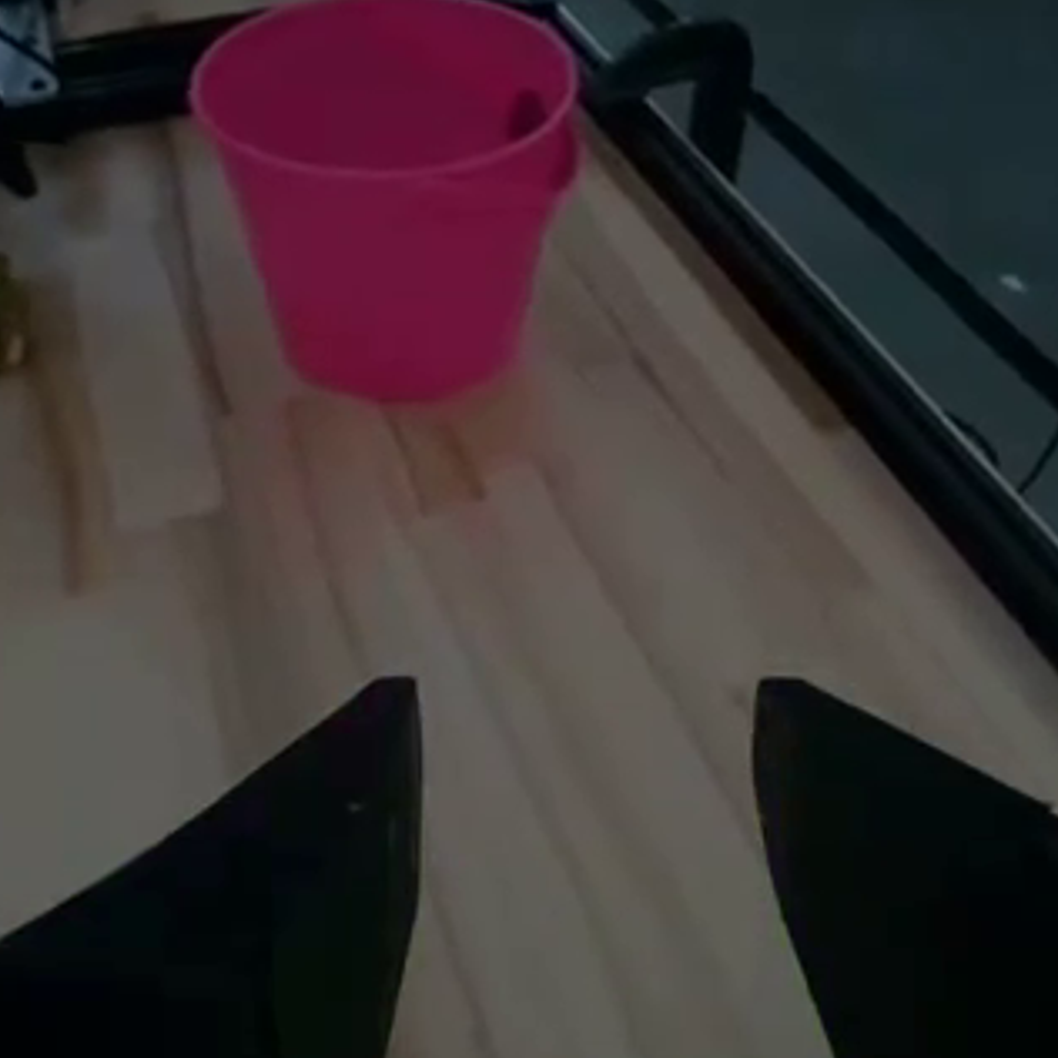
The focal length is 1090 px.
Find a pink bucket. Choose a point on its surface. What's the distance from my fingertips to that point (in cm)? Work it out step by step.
Where the fingertips would meet: at (600, 723), depth ≈ 10.9 cm
Pink bucket: at (386, 98), depth ≈ 47.4 cm
Ahead = object depth − fingertip depth = 47.4 − 10.9 = 36.5 cm
Right of the fingertips ≈ -5.8 cm
Down from the fingertips ≈ -21.0 cm
Total distance = √(ahead² + right² + down²) = √(36.5² + (-5.8)² + (-21.0)²) = 42.5 cm
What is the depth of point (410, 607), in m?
0.39
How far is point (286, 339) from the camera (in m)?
0.46
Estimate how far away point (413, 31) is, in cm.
45.8
